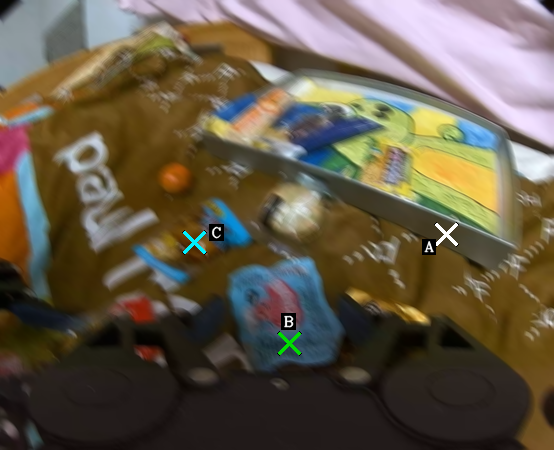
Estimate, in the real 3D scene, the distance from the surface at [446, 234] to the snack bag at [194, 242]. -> 0.202 m
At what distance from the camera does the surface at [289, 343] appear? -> 0.133 m
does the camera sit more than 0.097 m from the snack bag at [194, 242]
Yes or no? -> Yes
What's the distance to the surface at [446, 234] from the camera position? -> 0.176 m
